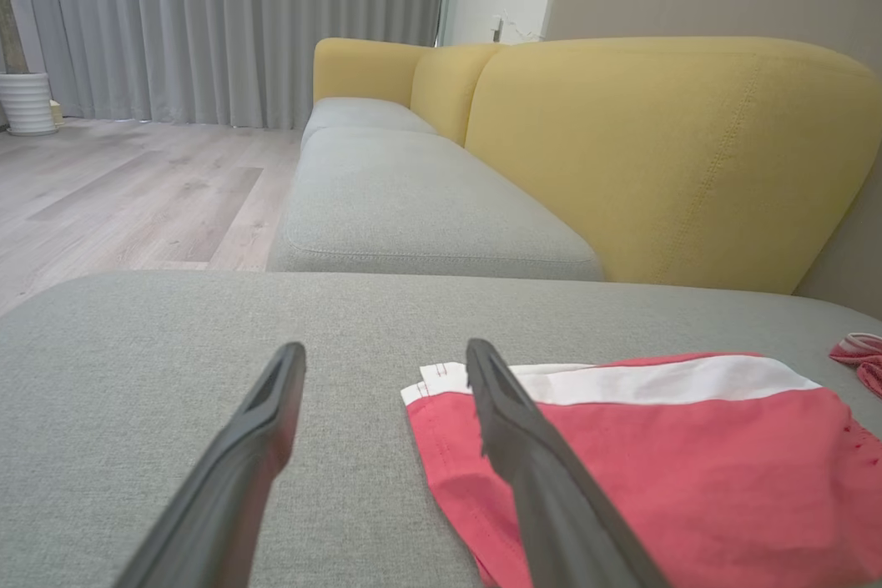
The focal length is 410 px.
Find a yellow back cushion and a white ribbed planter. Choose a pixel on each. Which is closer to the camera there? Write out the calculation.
Yellow back cushion: at (688, 143), depth ≈ 57.9 cm
White ribbed planter: at (21, 88), depth ≈ 244.9 cm
Comparison: 57.9 < 244.9
Answer: yellow back cushion
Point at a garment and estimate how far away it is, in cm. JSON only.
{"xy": [763, 495], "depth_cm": 19.5}
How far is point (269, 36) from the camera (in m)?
3.118
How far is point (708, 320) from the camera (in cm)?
42.4
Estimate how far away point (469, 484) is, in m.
0.215
